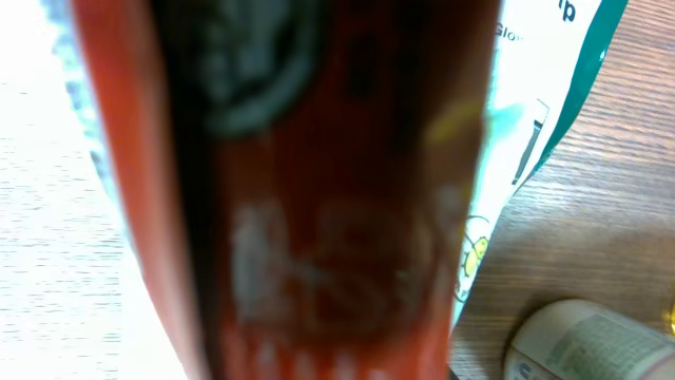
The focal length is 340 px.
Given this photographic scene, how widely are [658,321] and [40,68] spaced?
0.299m

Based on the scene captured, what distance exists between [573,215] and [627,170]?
3.6 cm

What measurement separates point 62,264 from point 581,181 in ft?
0.725

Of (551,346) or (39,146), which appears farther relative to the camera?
(551,346)

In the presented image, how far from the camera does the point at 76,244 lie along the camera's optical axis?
4.85 inches

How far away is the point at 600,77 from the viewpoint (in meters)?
0.157

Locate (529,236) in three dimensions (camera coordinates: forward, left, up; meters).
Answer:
(0.158, -0.089, -0.021)

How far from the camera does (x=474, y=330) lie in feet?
0.519

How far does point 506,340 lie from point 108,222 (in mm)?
179

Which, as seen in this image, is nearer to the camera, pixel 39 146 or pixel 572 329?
pixel 39 146

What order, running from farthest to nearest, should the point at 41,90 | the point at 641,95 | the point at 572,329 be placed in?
the point at 641,95, the point at 572,329, the point at 41,90

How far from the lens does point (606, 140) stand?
16.1 centimetres

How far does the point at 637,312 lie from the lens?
0.176m

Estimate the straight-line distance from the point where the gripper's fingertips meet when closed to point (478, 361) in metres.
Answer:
0.105

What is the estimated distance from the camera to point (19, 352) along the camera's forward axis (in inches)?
4.86

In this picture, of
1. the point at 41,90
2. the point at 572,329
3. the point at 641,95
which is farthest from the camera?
the point at 641,95

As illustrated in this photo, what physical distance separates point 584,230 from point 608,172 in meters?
0.030

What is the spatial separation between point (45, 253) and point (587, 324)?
211 mm

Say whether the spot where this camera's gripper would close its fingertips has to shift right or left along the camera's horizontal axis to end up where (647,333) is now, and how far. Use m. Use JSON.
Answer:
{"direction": "right", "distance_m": 0.119}

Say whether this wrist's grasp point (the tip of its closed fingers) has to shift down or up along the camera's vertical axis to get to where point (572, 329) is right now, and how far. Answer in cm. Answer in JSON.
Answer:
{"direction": "down", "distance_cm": 2.4}

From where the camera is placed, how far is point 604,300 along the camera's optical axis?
0.561ft

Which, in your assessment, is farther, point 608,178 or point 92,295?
point 608,178

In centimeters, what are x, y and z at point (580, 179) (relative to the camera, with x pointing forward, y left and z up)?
(16.1, -11.5, 0.5)

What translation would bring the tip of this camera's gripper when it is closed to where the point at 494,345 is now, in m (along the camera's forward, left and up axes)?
(0.066, -0.075, -0.040)

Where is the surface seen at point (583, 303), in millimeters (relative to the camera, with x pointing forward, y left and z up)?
(156, -113, -52)

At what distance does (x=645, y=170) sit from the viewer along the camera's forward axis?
0.167 m

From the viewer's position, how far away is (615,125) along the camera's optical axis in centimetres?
16.1
